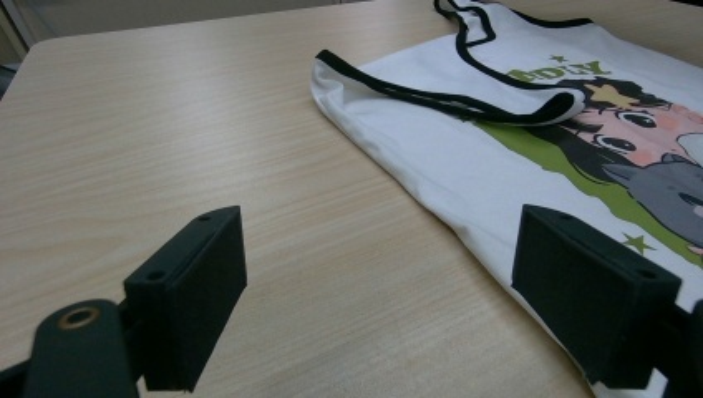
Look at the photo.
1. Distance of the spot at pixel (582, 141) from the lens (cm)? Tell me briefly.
From where the picture was taken, the spot at pixel (582, 141) is about 22.7 cm away.
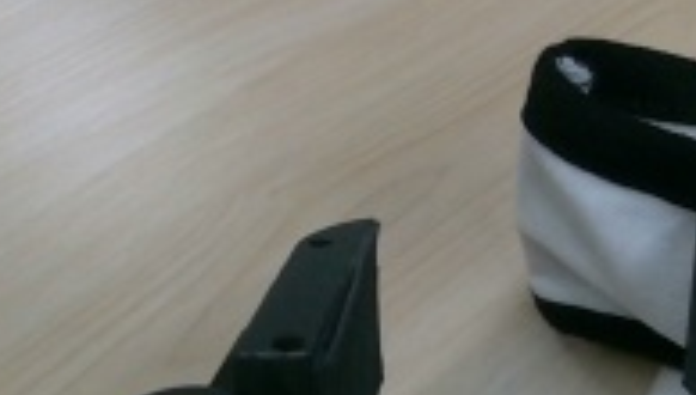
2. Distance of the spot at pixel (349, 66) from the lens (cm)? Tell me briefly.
From where the picture was taken, the spot at pixel (349, 66) is about 18.0 cm away.
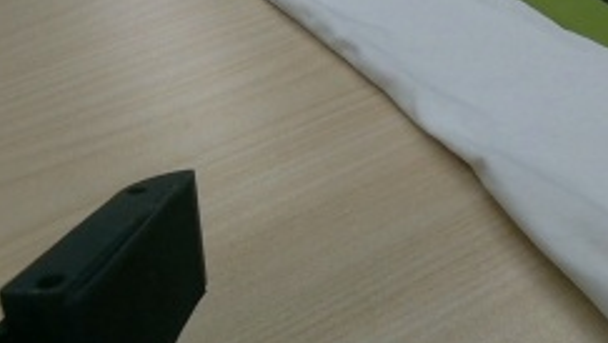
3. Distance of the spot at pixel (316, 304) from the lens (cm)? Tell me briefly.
From where the picture was taken, the spot at pixel (316, 304) is about 14.0 cm away.
